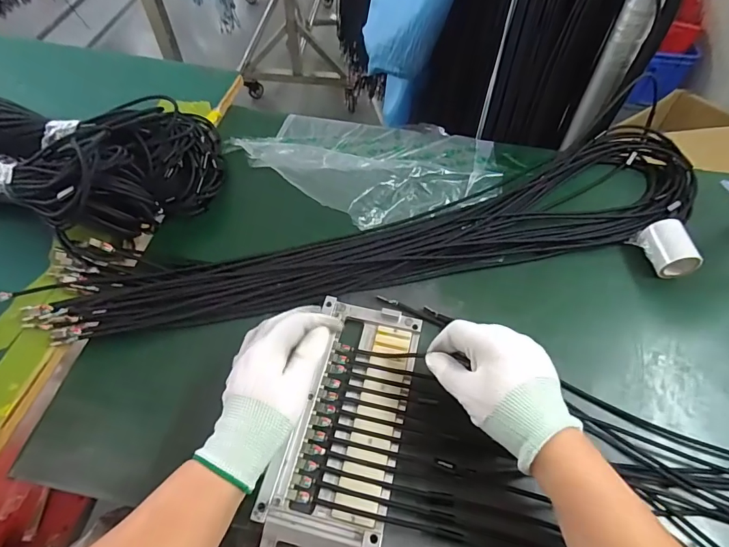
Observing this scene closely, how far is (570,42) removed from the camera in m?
0.501

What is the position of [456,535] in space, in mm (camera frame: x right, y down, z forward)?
(71, 203, 338)

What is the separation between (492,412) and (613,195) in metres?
0.366

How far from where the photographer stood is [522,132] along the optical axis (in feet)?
2.034

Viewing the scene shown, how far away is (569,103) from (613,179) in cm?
11.1

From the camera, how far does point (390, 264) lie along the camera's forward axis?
46.9 centimetres

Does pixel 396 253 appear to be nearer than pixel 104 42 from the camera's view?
Yes

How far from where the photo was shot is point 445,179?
538 mm

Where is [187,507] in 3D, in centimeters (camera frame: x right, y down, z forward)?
(-11.5, 15.2, 28.3)

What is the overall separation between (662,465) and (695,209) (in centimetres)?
32.4

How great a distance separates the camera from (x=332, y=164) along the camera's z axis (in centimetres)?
54.0

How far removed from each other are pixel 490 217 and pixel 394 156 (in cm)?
15.0

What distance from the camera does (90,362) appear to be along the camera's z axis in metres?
0.411

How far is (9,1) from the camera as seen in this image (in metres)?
1.780

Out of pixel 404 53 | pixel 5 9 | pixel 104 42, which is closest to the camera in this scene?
pixel 404 53

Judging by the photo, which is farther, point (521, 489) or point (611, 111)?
point (611, 111)

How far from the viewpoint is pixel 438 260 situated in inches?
18.61

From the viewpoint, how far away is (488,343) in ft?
1.085

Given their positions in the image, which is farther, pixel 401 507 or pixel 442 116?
pixel 442 116

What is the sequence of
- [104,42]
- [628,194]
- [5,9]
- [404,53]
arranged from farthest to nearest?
1. [104,42]
2. [5,9]
3. [404,53]
4. [628,194]

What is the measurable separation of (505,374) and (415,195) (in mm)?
282

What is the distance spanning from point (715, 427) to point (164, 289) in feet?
1.726

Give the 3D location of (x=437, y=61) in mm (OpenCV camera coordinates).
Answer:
(135, -393, 807)
